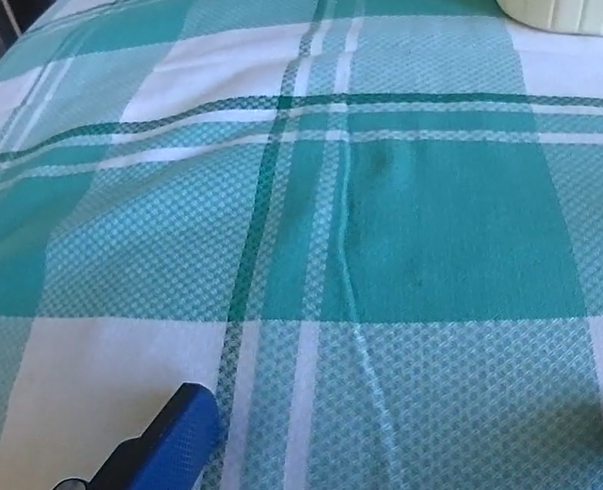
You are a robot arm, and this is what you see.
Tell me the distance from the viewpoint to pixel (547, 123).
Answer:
~15.7 cm
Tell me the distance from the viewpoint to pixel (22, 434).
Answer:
~12.4 cm
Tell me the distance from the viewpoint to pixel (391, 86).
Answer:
~18.3 cm
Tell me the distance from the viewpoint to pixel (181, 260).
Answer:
~15.0 cm
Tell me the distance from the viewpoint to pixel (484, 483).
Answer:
~9.3 cm
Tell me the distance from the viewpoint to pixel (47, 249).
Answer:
~16.6 cm
